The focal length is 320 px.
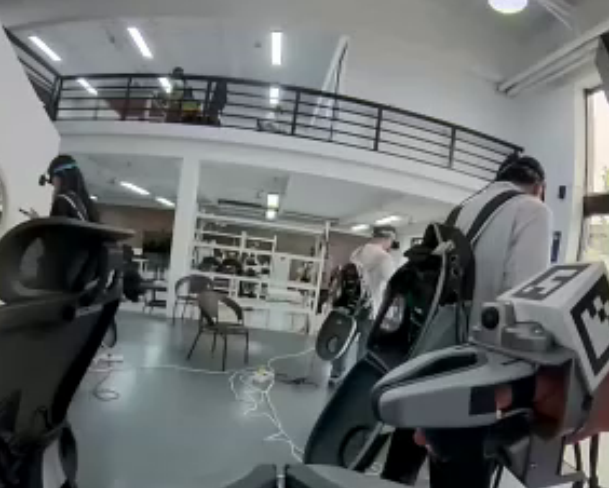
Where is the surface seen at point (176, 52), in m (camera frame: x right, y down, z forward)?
(-2.623, -4.146, 6.328)

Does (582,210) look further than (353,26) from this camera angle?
No

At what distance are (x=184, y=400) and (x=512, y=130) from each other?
658.0 cm

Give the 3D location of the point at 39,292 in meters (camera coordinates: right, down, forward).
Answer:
(-0.457, 0.068, 0.460)

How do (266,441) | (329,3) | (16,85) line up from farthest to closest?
(329,3)
(16,85)
(266,441)

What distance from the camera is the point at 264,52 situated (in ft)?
21.388

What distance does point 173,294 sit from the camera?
14.332 ft

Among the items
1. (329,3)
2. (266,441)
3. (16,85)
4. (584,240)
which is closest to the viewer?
(266,441)

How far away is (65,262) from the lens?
0.505m

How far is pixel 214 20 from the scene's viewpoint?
5.563 m

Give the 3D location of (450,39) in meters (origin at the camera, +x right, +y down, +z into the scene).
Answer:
(2.482, -3.561, 5.099)

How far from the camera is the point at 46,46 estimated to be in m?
5.422

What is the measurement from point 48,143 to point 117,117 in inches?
100.75

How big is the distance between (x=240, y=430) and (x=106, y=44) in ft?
25.150

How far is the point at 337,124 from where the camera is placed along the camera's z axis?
5.073 meters

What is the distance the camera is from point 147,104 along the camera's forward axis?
16.104 feet

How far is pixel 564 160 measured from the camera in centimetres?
427.4

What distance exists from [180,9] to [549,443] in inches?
265.21

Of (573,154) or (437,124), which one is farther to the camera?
(437,124)

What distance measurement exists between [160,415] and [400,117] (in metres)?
5.234

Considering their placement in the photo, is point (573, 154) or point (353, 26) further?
point (353, 26)

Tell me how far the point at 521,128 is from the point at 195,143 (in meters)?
5.542

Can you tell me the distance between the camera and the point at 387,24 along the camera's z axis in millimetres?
5057
